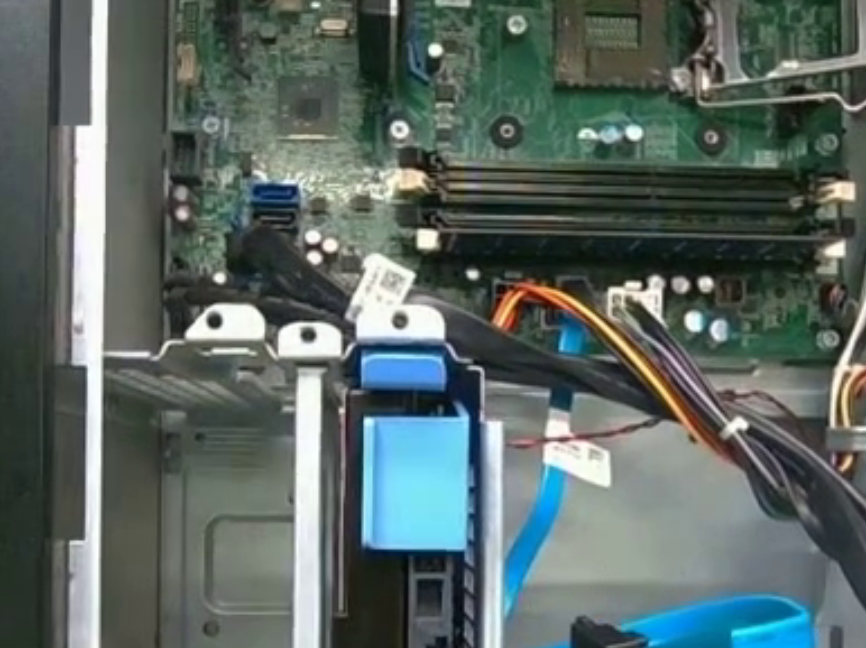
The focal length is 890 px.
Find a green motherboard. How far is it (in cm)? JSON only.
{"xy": [541, 39], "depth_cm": 32.1}
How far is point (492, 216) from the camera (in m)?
0.31
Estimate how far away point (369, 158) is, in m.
0.32
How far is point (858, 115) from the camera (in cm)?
33.1
